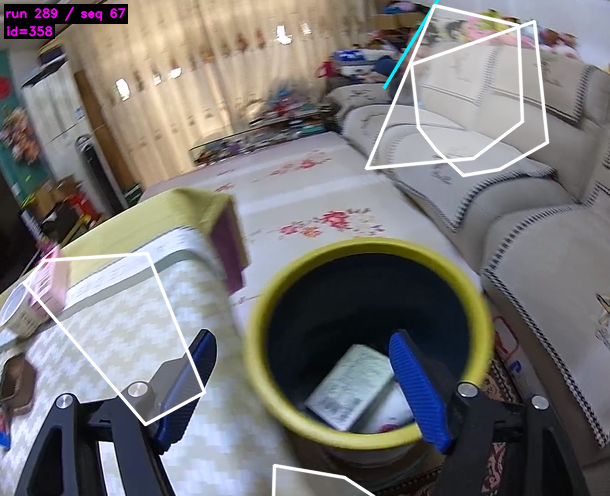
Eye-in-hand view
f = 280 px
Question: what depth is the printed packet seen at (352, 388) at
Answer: About 32.7 cm.

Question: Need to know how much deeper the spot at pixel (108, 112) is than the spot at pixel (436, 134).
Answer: About 90.7 cm.

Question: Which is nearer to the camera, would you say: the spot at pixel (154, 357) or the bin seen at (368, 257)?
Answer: The spot at pixel (154, 357).

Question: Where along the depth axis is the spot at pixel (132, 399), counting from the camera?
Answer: About 6.0 cm.

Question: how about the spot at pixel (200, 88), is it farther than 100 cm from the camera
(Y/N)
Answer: Y.

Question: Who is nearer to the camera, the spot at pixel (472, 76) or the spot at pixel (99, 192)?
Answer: The spot at pixel (472, 76).

